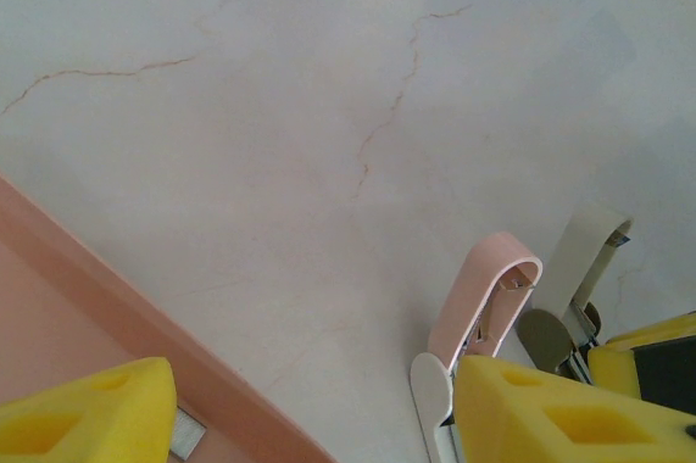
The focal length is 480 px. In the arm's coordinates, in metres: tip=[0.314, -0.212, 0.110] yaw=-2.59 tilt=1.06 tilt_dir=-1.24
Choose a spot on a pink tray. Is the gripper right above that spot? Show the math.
Pink tray: pixel (26, 265)
Spot straight below the gripper: (241, 425)
Offset right in the picture ≈ -0.076 m
Offset up in the picture ≈ 0.052 m
Picture right, in the arm's axes = (cos(yaw), sin(yaw)) = (cos(-2.59), sin(-2.59)) = (-0.852, -0.524)
Picture up, in the arm's axes = (-sin(yaw), cos(yaw)) = (0.524, -0.852)
Move = offset right × picture right + offset up × picture up = -0.076 × (-0.852, -0.524) + 0.052 × (0.524, -0.852) = (0.092, -0.004) m
Goal = tip + move = (0.314, -0.212) + (0.092, -0.004) = (0.406, -0.216) m
Length of the move = √(0.092² + (-0.004)²) = 0.092 m
Lined up (within 0.02 m)? 0.092 ≥ 0.02, so no
